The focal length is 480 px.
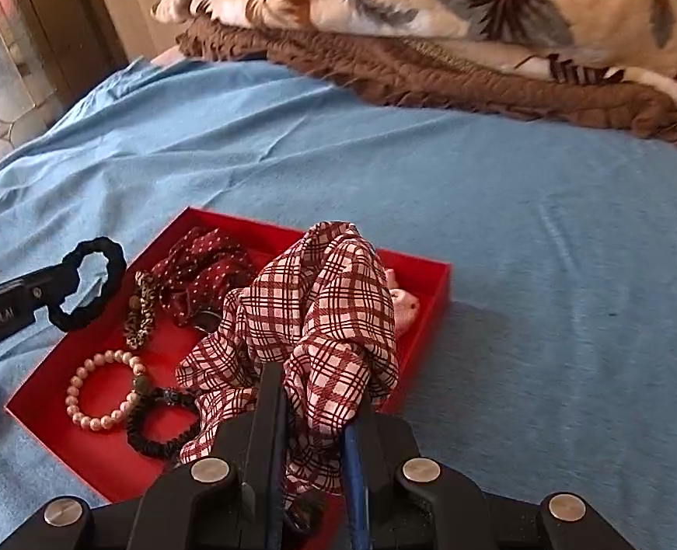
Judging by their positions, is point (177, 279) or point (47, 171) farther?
point (47, 171)

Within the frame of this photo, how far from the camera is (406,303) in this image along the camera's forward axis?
308mm

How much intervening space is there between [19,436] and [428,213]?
381 millimetres

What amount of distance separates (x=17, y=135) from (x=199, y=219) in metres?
0.896

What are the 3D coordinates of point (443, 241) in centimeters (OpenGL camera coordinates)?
(8.4, 2.7, -37.7)

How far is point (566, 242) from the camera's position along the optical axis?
1.154 feet

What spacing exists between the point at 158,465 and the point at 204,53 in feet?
2.294

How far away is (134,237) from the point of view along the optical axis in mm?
445

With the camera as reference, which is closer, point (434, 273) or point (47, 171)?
point (434, 273)

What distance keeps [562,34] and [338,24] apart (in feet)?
0.855

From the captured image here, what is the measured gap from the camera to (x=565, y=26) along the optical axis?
38.7 centimetres

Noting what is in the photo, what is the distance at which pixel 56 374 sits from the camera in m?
0.308

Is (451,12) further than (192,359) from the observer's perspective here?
Yes

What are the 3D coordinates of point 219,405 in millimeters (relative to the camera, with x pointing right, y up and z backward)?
(-34, -38, -130)

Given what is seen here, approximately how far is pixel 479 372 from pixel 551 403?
52mm

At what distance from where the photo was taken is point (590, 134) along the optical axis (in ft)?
1.480

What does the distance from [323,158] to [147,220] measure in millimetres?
194

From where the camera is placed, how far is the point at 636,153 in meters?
0.415

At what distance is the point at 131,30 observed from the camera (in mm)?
1107

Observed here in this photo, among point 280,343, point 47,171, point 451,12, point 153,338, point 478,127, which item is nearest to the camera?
point 280,343

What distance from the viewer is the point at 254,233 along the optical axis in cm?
38.2

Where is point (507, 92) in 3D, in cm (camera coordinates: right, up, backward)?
(19.0, 19.9, -47.8)

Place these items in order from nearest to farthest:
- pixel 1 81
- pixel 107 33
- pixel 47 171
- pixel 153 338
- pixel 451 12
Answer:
pixel 153 338
pixel 451 12
pixel 47 171
pixel 1 81
pixel 107 33
